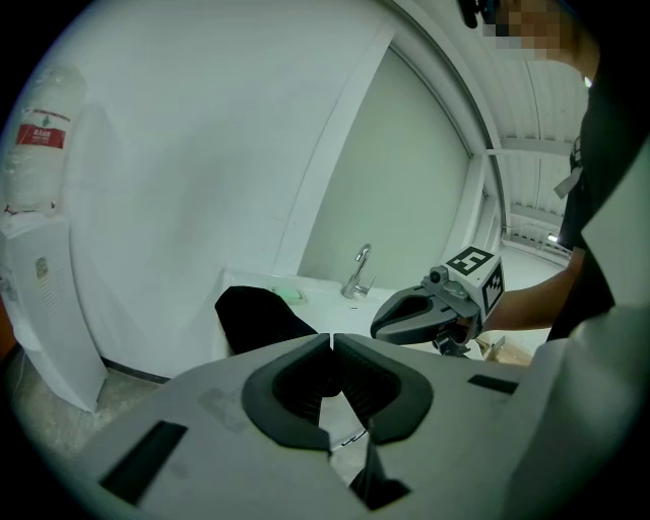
Input: Does point x=445, y=171 or the black bag at x=260, y=316 sit farther from the camera?
Output: Point x=445, y=171, it's more distant.
Input: Does point x=367, y=188 or point x=403, y=252 sit farther from the camera?
Output: Point x=403, y=252, it's more distant.
Input: Does point x=282, y=226 or point x=393, y=210 sit farther from the camera?
Output: Point x=393, y=210, it's more distant.
Input: Depth to point x=268, y=203, please.
Output: Point x=268, y=203 sits about 47.3 cm away.
